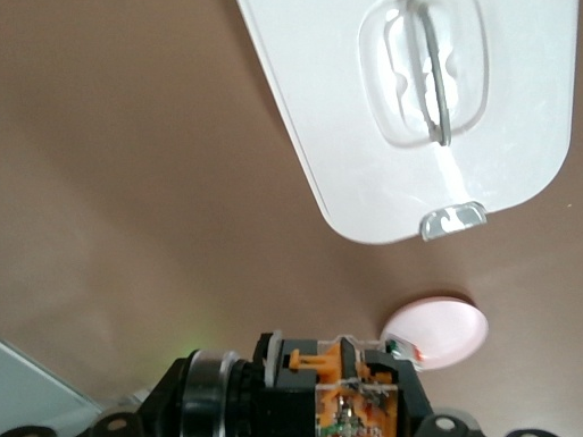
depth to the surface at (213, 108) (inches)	20.2
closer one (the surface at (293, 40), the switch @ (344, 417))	switch @ (344, 417)
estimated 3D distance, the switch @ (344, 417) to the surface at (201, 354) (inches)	1.9
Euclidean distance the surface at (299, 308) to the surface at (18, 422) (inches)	24.4
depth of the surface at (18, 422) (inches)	34.5
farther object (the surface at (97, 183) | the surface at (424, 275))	surface at (424, 275)
